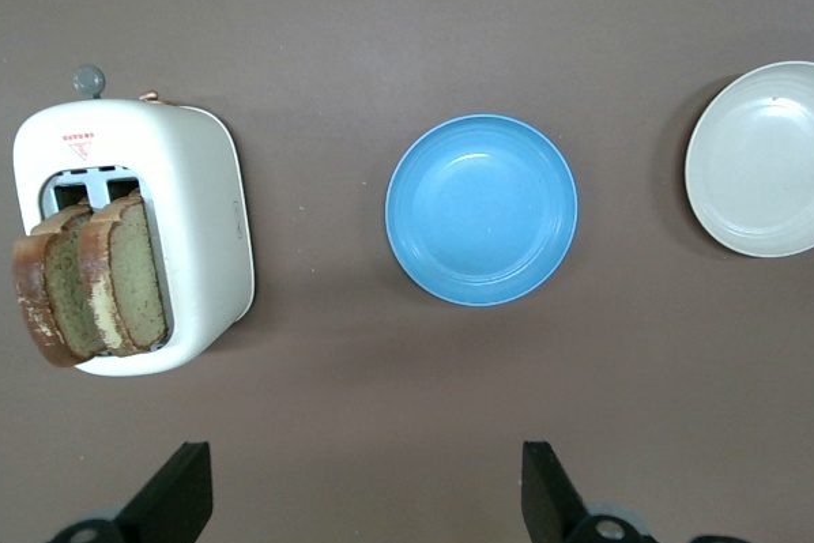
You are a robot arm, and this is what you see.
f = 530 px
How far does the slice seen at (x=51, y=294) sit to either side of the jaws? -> 225 mm left.
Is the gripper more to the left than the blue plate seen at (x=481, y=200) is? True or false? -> True.
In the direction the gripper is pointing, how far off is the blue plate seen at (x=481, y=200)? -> Approx. 407 mm.
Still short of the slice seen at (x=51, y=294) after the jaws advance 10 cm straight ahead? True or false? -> True.
